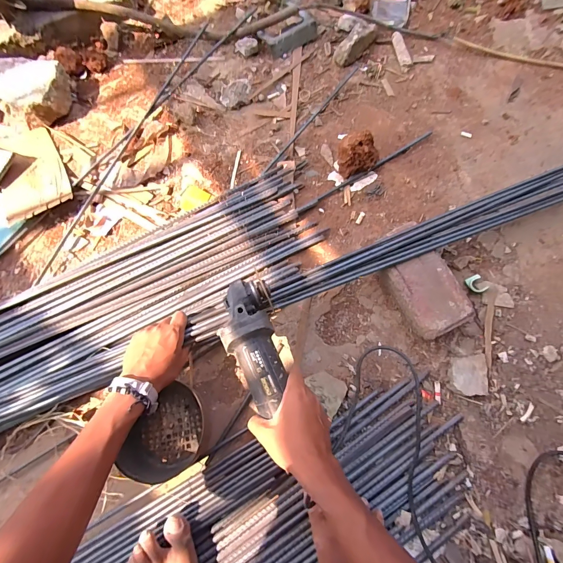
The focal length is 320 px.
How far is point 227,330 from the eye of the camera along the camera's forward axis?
437mm

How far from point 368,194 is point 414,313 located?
26.2 cm

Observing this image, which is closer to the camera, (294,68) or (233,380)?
(233,380)

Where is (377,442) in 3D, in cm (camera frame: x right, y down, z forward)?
(15.4, 25.8, 50.8)

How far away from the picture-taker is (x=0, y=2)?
619 millimetres

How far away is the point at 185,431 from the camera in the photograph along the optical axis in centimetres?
52.2

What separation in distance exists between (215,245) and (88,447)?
0.37 metres

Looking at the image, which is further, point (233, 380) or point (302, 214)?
point (302, 214)

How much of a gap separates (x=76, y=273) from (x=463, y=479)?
29.46 inches

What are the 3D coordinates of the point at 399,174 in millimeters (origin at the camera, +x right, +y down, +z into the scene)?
(241, -219, 648)

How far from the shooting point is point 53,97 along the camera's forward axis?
2.170 feet

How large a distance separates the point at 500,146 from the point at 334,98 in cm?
36.0

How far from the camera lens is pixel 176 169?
67.6 cm

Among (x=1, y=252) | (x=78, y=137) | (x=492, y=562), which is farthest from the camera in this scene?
(x=78, y=137)

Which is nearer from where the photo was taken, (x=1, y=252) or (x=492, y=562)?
(x=492, y=562)

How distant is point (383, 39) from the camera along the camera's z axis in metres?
0.74

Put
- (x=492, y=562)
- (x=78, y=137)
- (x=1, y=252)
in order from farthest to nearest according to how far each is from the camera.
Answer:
(x=78, y=137), (x=1, y=252), (x=492, y=562)

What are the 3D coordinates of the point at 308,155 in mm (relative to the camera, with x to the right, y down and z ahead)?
(57, -268, 670)

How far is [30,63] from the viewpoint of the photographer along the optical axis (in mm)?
667

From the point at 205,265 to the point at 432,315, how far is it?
408 millimetres

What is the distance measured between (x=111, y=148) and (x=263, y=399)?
2.044ft

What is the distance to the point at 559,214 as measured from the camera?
0.60 metres

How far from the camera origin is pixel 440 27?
73.6 cm
